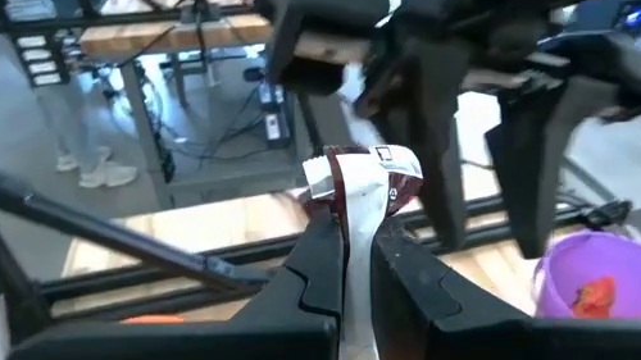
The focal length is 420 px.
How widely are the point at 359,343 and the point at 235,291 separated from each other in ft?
1.411

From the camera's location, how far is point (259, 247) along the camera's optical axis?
21.82 inches

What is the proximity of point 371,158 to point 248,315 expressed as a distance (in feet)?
0.174

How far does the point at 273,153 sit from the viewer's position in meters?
1.925

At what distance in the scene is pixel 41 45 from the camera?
1343 mm

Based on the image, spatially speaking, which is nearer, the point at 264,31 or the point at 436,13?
the point at 436,13

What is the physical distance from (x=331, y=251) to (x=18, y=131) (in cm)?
294.9

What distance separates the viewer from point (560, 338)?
0.117 ft

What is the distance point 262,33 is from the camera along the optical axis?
1.359 metres

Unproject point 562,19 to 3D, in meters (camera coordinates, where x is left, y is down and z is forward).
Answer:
(-0.107, -0.071, 0.180)

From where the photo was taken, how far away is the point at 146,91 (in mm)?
1483

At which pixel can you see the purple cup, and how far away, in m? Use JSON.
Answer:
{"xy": [622, 288], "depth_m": 0.446}

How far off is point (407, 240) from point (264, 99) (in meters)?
2.283

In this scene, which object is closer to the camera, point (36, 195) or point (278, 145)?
point (36, 195)

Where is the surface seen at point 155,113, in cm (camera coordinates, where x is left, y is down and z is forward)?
(61.6, -25.0, 155.9)

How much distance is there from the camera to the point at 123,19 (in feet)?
4.568

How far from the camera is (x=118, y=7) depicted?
4.741 feet

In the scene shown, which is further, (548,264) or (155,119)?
(155,119)
